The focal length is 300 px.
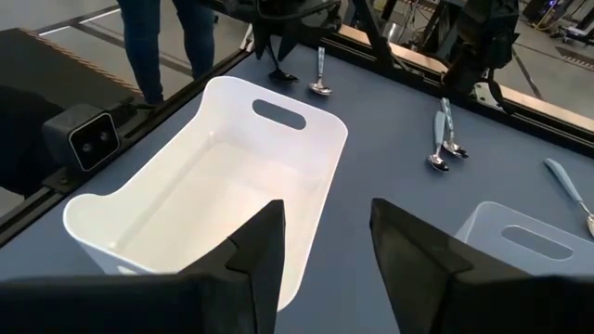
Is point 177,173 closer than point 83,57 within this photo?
Yes

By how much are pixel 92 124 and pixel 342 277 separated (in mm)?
249

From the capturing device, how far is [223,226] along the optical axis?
0.272m

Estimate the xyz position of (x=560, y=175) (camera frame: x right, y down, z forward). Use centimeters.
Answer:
(39.3, 1.1, 44.6)

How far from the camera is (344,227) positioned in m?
0.305

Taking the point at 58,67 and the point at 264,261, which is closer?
the point at 264,261

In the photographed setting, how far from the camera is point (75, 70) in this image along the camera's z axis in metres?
1.506

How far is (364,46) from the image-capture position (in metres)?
0.582

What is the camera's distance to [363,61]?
0.564 meters

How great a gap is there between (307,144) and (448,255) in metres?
0.252

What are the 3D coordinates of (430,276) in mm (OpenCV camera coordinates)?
(30, 24, 67)

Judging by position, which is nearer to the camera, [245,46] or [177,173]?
[177,173]

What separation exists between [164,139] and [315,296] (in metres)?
0.224

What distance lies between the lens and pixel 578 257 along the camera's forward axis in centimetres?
25.2

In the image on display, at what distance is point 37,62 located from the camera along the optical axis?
4.876 ft

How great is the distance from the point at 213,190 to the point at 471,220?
23.1 centimetres

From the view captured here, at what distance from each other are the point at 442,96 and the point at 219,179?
1.454ft

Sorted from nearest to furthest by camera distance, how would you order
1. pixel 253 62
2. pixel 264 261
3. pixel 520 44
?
1. pixel 264 261
2. pixel 253 62
3. pixel 520 44

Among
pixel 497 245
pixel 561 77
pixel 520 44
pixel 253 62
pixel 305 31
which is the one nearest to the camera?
pixel 497 245

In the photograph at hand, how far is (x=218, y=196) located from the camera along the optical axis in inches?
11.55

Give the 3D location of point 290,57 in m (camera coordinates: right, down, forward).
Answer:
(-0.008, -0.194, 0.533)

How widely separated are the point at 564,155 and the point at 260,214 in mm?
625

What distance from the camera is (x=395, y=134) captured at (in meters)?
0.440
